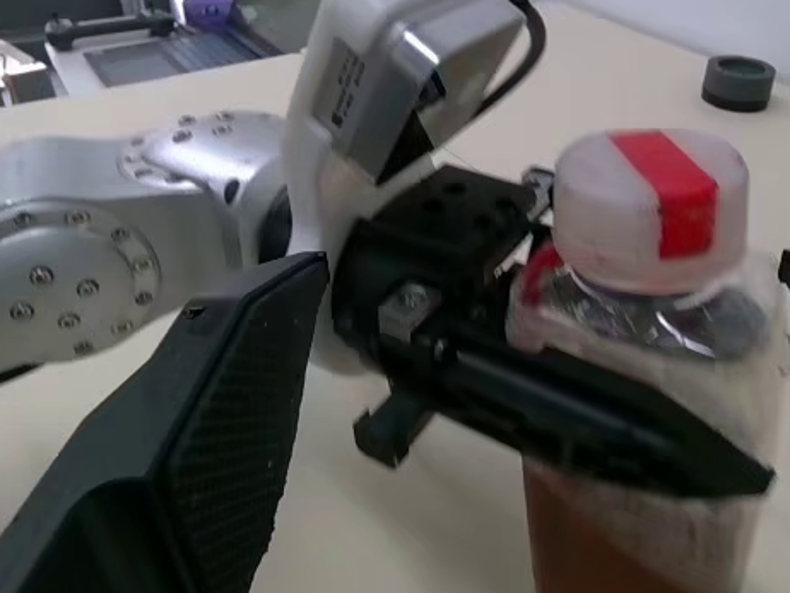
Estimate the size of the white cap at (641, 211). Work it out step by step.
Actual size ≈ 3.5 cm
Edges: (554, 211), (746, 211)
Apparent size = 746 - 554 = 192 px
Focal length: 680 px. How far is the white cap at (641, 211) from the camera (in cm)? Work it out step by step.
Distance = focal length · actual size / apparent size = 680 · 3.5 / 192 = 12.4 cm
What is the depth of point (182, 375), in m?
0.067
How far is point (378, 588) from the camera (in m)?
0.239
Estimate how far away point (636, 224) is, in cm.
11.8
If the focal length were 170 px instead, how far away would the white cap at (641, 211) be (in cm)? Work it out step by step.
Distance = focal length · actual size / apparent size = 170 · 3.5 / 192 = 3.1 cm
